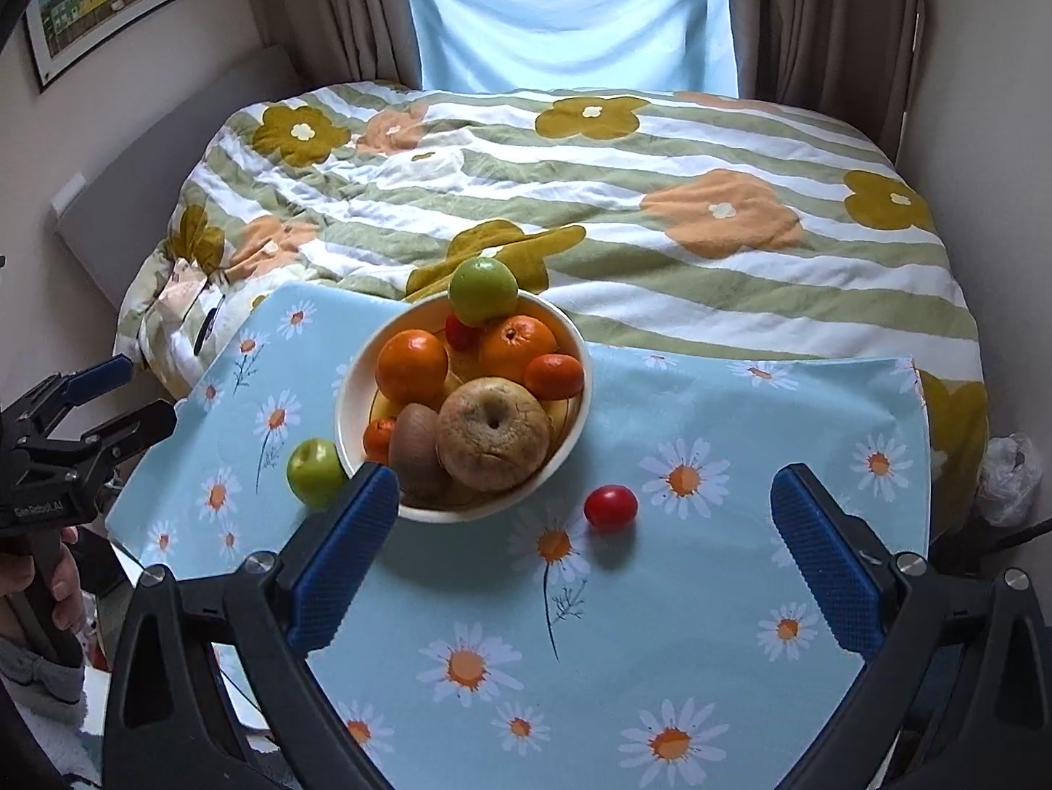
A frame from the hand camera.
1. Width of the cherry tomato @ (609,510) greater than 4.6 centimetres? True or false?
False
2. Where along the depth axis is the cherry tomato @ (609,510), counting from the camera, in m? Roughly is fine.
Approx. 0.26 metres
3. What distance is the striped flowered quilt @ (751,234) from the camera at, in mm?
Approx. 694 millimetres
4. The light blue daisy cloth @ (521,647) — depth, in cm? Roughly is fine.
Approx. 23 centimetres
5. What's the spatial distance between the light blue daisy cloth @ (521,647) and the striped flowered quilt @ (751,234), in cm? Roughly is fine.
Approx. 68 centimetres
